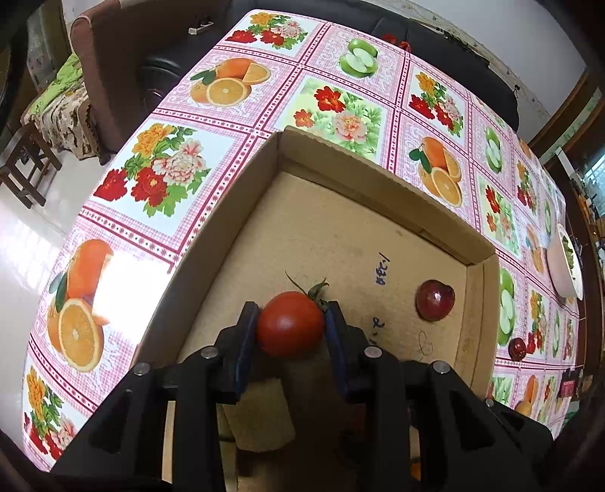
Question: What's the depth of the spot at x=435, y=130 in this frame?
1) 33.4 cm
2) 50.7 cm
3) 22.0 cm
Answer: 3)

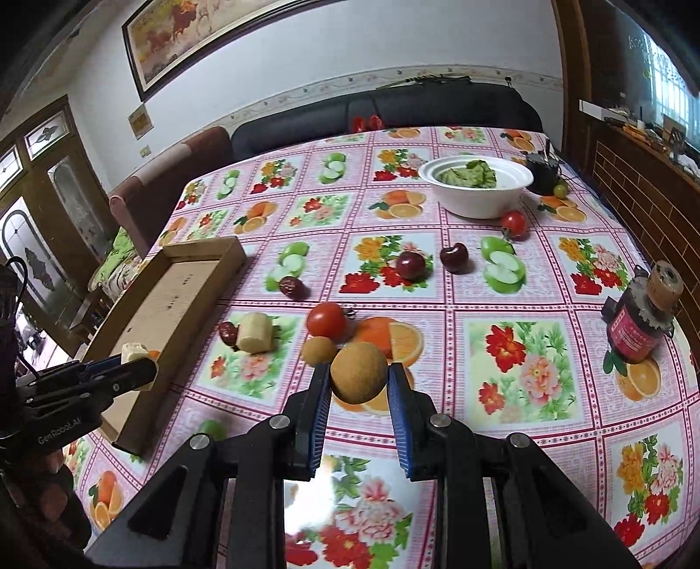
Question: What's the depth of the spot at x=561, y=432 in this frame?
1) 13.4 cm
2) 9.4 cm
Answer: 1)

